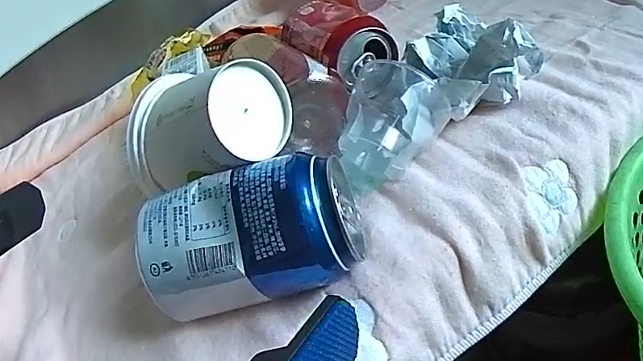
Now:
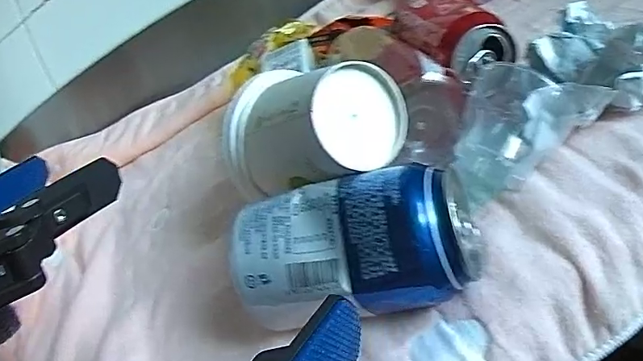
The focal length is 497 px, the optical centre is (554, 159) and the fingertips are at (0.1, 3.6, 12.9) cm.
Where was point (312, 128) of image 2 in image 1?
[208, 120]
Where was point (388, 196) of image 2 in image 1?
[276, 181]
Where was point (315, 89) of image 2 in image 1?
[210, 85]
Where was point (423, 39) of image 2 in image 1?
[309, 43]
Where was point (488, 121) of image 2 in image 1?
[369, 116]
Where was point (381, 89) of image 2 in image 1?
[269, 84]
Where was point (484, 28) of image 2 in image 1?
[367, 31]
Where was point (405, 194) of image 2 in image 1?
[291, 179]
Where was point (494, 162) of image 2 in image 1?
[375, 154]
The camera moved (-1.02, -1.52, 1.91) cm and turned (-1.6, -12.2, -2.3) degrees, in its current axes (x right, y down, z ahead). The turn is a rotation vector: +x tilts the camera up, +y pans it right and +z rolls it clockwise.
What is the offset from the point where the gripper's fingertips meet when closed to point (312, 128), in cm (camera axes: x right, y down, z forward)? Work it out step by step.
Match in image 1: (208, 120)
Lens distortion: too large to triangulate
Depth ~ 19.6 cm
Right of the camera ~ -10.4 cm
Down from the camera ~ -1.3 cm
Offset = (right, down, depth) - fingertips = (-10.4, -1.3, 19.6) - (0.1, 3.6, 12.9) = (-10.5, -4.9, 6.7) cm
Would the fingertips close on that exact spot? no
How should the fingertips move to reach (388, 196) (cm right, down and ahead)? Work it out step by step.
Match in image 1: (276, 181)
Lens distortion: noticeable, but triangulation still works here
With the camera's turn undone = (276, 181) rotated by (1.6, 12.2, 2.3) degrees = (402, 158)
Parallax in y = 158 - 196 = -38 px
Pixels from centre = 158 - 159 = -1 px
Depth = (focal length * move down - pixels from centre * move ahead) / parallax = (497 * (-1.52) - (-1) * 1.91) / (-38) = (-755.44 - (-1.91)) / (-38) = -753.53 / (-38) = 19.8 cm
Right of the camera ~ -6.9 cm
Down from the camera ~ 1.5 cm
Offset = (right, down, depth) - fingertips = (-6.9, 1.5, 19.8) - (0.1, 3.6, 12.9) = (-7.0, -2.1, 6.9) cm
Would the fingertips close on that exact spot? no
